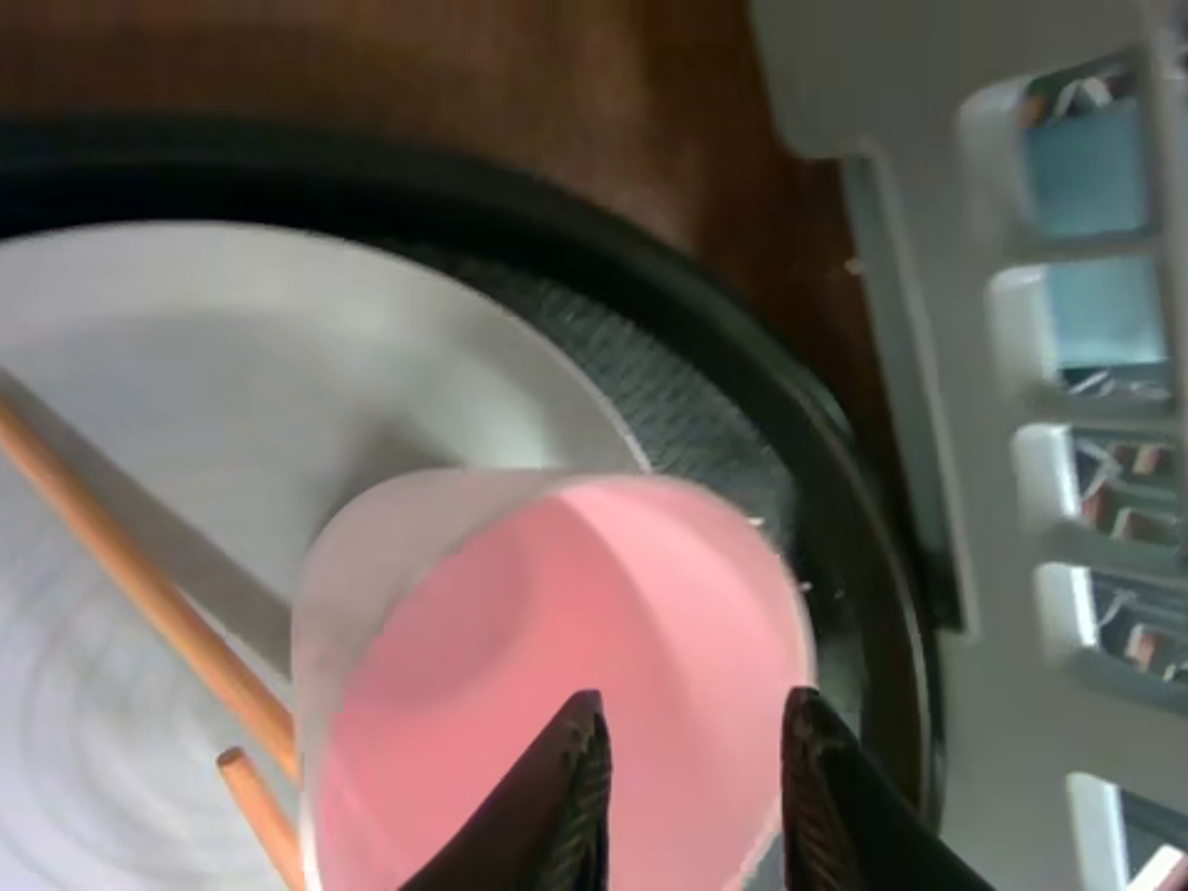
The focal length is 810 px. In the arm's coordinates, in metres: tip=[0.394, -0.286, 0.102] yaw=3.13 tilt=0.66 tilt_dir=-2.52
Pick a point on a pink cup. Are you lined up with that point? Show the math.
Pink cup: pixel (516, 585)
Going straight down, the gripper lands at: (469, 567)
Gap right in the image ≈ 0.008 m
Gap up in the image ≈ -0.004 m
Image right, in the arm's axes = (cos(yaw), sin(yaw)) = (cos(3.13), sin(3.13)) = (-1.000, 0.012)
Image up, in the arm's axes = (-sin(yaw), cos(yaw)) = (-0.012, -1.000)
Move = gap right × image right + gap up × image up = 0.008 × (-1.000, 0.012) + (-0.004) × (-0.012, -1.000) = (-0.008, 0.004) m
Target = tip + move = (0.394, -0.286) + (-0.008, 0.004) = (0.386, -0.282) m
Distance to move = √((-0.008)² + 0.004²) = 0.009 m
Lined up (within 0.02 m)? 0.009 < 0.02, so yes
